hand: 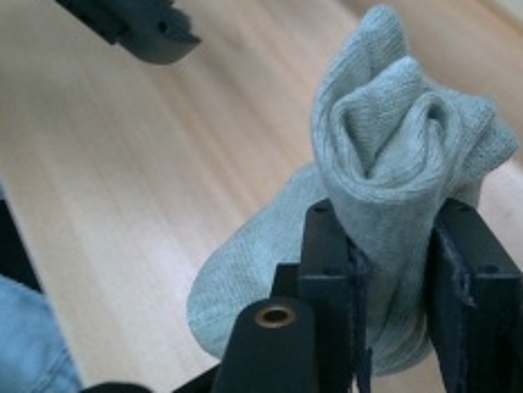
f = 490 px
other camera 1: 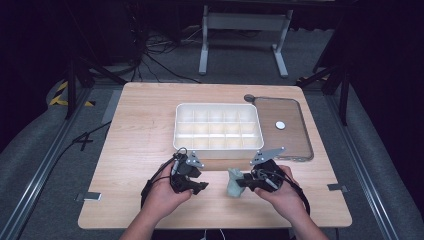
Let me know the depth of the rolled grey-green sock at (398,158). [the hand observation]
8.0 centimeters.
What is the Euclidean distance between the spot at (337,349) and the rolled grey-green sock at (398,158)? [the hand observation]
3.3 centimeters.
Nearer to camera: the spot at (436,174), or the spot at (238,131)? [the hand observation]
The spot at (436,174).
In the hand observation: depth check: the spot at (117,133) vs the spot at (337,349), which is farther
The spot at (117,133).
